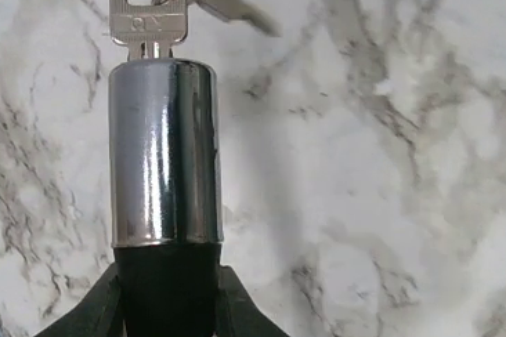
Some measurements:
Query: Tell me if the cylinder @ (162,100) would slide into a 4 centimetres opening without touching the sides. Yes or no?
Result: Yes
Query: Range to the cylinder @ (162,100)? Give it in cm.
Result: 10.6 centimetres
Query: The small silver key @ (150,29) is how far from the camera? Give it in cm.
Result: 11.6 centimetres
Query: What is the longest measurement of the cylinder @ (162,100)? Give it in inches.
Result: 1.4 inches
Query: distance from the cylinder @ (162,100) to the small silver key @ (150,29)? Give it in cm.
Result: 2.0 centimetres
